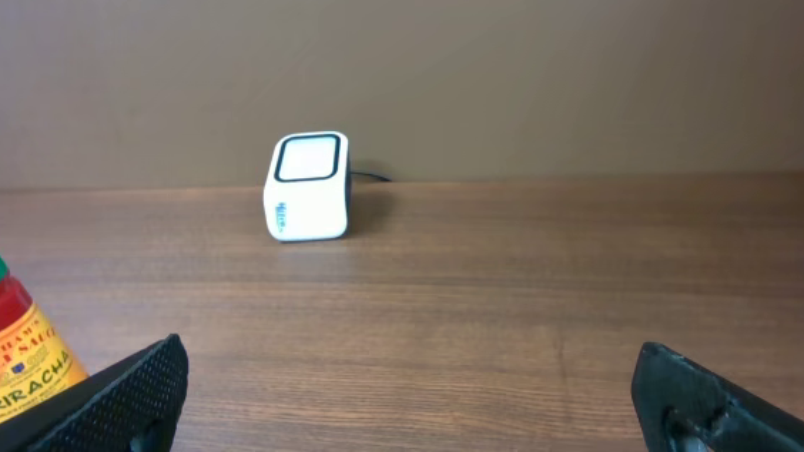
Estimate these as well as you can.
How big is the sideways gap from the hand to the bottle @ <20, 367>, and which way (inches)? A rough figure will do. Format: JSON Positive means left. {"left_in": 8}
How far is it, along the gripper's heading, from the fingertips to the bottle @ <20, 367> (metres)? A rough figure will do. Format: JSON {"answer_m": 0.10}
